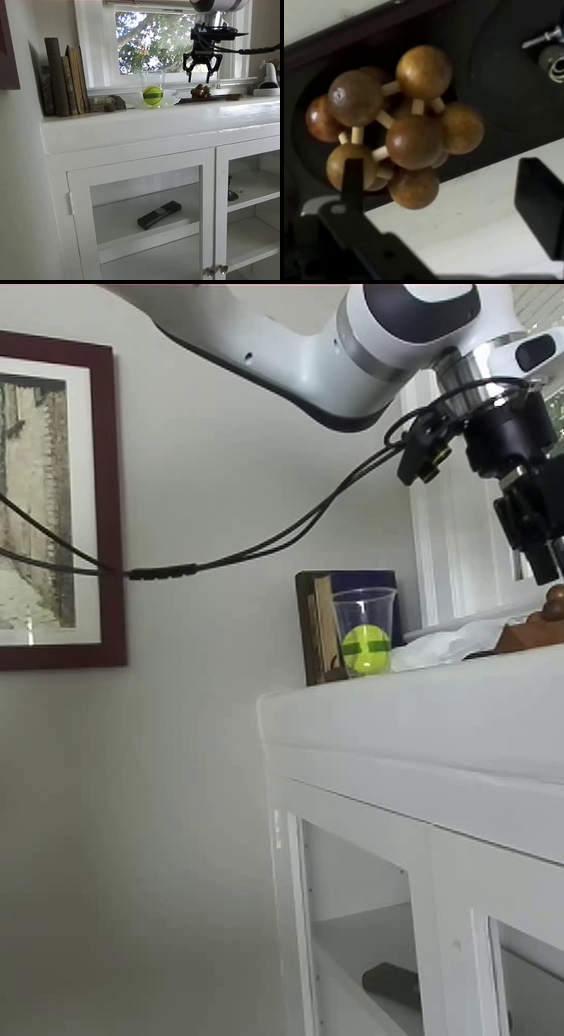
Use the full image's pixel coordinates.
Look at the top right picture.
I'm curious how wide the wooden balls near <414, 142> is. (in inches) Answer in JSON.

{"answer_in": 1.0}

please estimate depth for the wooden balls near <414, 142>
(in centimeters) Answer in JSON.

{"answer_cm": 16.9}

